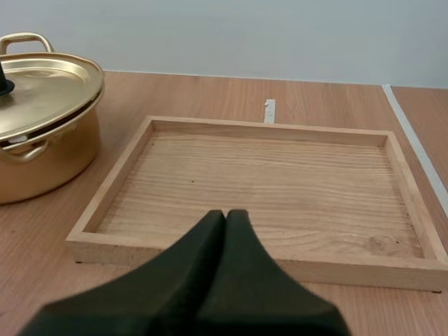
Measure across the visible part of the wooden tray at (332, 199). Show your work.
True span ≈ 25.8 cm
Edges: (99, 189), (428, 212)
Span in pixels = √((428 - 99)² + (212 - 189)²) = 330 px
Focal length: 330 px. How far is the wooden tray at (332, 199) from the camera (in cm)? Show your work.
Distance = focal length · true span / span in pixels = 330 · 25.8 / 330 = 25.8 cm
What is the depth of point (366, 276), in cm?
22.1
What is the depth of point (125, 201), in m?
0.272
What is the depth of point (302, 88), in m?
0.460
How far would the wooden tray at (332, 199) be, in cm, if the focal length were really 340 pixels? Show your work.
Distance = focal length · true span / span in pixels = 340 · 25.8 / 330 = 26.6 cm
